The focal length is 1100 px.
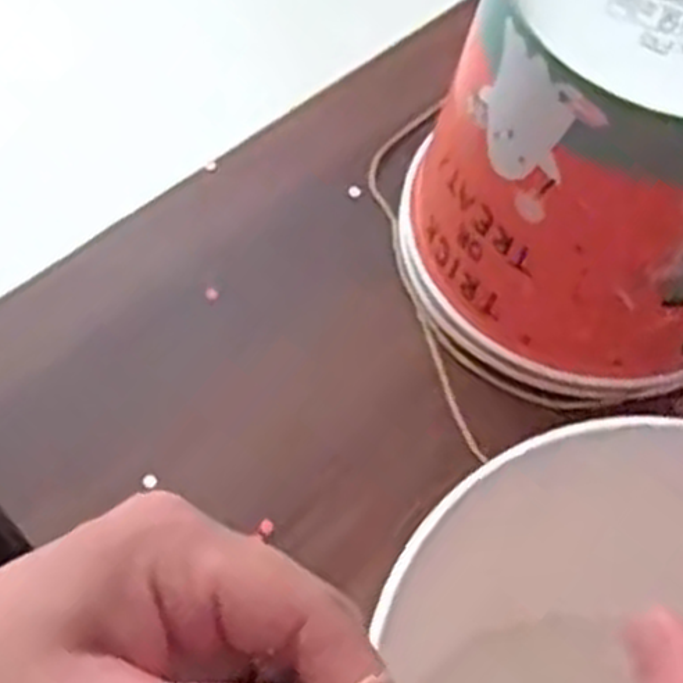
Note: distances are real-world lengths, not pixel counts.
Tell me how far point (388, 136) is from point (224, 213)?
0.088 m

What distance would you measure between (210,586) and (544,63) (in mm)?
214

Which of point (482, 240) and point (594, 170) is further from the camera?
point (482, 240)

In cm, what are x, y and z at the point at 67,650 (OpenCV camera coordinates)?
(-5.5, 6.2, 21.9)

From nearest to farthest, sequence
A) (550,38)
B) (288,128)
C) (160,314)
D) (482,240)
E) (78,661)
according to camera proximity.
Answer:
1. (78,661)
2. (550,38)
3. (482,240)
4. (160,314)
5. (288,128)

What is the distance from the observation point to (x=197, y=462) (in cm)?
45.0

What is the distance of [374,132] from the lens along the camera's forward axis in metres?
0.519

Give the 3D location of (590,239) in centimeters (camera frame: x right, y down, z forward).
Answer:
(8.9, -3.6, 39.3)

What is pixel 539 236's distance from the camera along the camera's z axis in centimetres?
40.0

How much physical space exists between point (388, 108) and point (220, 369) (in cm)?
15.5

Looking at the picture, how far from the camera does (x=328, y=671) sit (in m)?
0.229

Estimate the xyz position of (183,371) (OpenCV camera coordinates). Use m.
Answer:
(-0.066, 0.013, 0.462)

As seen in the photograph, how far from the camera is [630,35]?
372 mm

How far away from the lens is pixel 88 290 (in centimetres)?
46.7

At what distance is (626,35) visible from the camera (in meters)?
0.372

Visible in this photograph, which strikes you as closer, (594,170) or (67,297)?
(594,170)

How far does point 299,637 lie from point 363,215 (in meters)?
0.295

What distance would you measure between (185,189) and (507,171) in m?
0.168

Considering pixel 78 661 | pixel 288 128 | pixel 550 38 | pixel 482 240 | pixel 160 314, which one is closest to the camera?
pixel 78 661

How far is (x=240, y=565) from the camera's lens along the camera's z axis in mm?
227

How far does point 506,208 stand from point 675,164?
0.067 m

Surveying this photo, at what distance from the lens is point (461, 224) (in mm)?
428

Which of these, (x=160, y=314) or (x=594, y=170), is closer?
(x=594, y=170)
